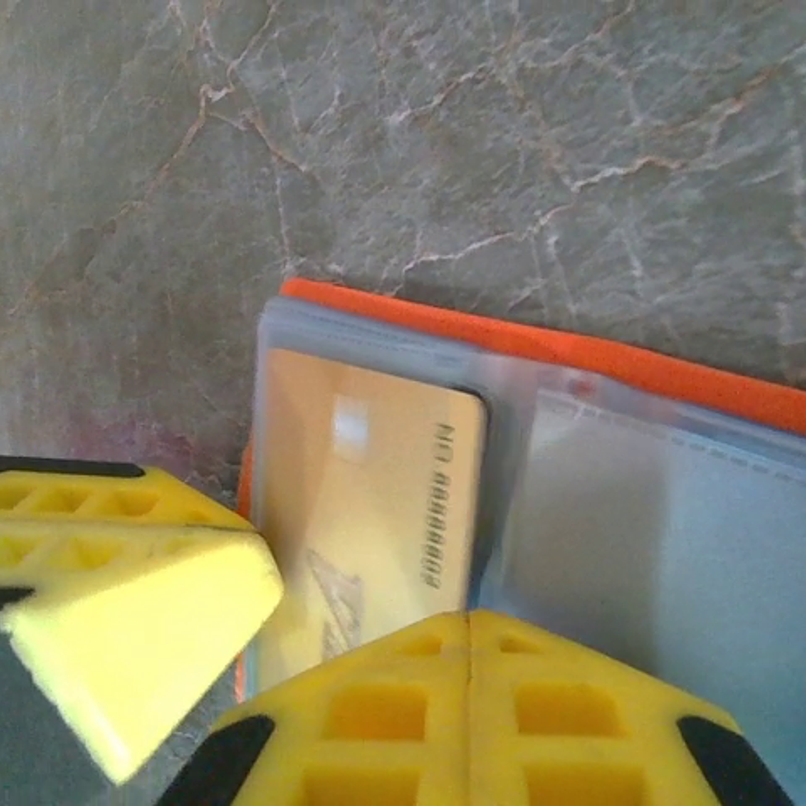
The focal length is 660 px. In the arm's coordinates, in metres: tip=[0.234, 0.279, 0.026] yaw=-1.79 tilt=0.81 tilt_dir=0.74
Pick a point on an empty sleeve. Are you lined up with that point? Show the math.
Empty sleeve: pixel (737, 570)
Spot straight below the gripper: (520, 623)
Error right in the image ≈ 0.033 m
Error up in the image ≈ 0.014 m
Image right, in the arm's axes = (cos(yaw), sin(yaw)) = (cos(-1.79), sin(-1.79)) = (-0.217, -0.976)
Image up, in the arm's axes = (-sin(yaw), cos(yaw)) = (0.976, -0.217)
Move = error right × image right + error up × image up = 0.033 × (-0.217, -0.976) + 0.014 × (0.976, -0.217) = (0.007, -0.035) m
New position = tip + move = (0.234, 0.279) + (0.007, -0.035) = (0.241, 0.244) m
Length of the move = √(0.007² + (-0.035)²) = 0.036 m
Lined up (within 0.02 m)? 0.036 ≥ 0.02, so no
